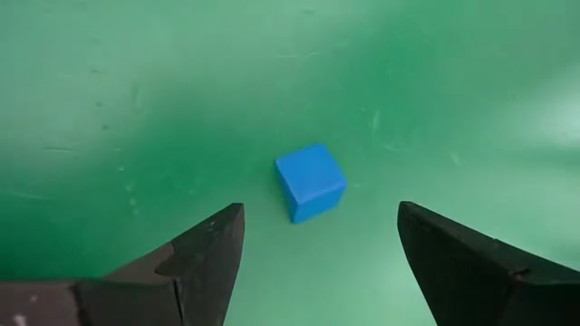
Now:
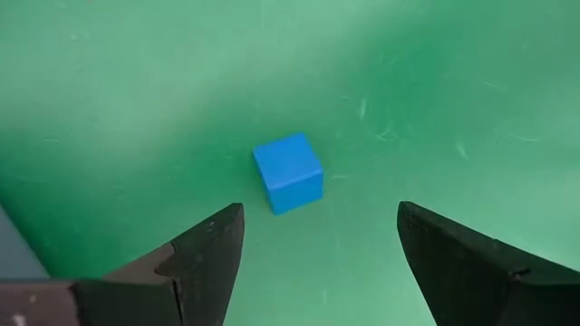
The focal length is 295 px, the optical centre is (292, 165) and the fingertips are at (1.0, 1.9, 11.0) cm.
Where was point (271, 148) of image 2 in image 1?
[294, 159]
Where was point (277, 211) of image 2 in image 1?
[297, 219]
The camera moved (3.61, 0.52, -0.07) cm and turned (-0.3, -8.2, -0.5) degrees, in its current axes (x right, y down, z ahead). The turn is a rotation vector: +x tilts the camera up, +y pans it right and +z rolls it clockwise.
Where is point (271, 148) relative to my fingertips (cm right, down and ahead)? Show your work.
In image 1: (294, 159)
Lens distortion: small
Corrected for the turn = (294, 159) rotated by (0.3, 8.2, 0.5) degrees = (337, 158)
Parallax in x = 337 − 271 = 66 px
Pixels from centre = 337 − 292 = 45 px
Depth = (focal length × move right − pixels from centre × move ahead) ÷ parallax = (295 × 3.61 − 45 × (-0.07)) ÷ 66 = (1064.95 − (-3.15)) ÷ 66 = 1068.1 ÷ 66 = 16.2 cm
Right of the camera = (x − centre x) × depth ÷ focal length = (271 − 292) × 16.2 ÷ 295 = -1.2 cm
Down from the camera = (y − centre y) × depth ÷ focal length = (148 − 165) × 16.2 ÷ 295 = -0.9 cm
From the fingertips = (right, down, depth) − fingertips = (-1.2, -0.9, 16.2) − (1.0, 1.9, 11.0) = (-2.2, -2.8, 5.2) cm
Between the fingers? no
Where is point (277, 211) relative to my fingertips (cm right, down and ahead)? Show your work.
In image 1: (297, 219)
Lens distortion: small
Corrected for the turn = (297, 219) rotated by (0.3, 8.2, 0.5) degrees = (339, 218)
Parallax in x = 339 − 277 = 62 px
Pixels from centre = 339 − 292 = 47 px
Depth = (focal length × move right − pixels from centre × move ahead) ÷ parallax = (295 × 3.61 − 47 × (-0.07)) ÷ 62 = (1064.95 − (-3.29)) ÷ 62 = 1068.24 ÷ 62 = 17.2 cm
Right of the camera = (x − centre x) × depth ÷ focal length = (277 − 292) × 17.2 ÷ 295 = -0.9 cm
Down from the camera = (y − centre y) × depth ÷ focal length = (211 − 165) × 17.2 ÷ 295 = 2.7 cm
From the fingertips = (right, down, depth) − fingertips = (-0.9, 2.7, 17.2) − (1.0, 1.9, 11.0) = (-1.9, 0.8, 6.2) cm
Between the fingers? no
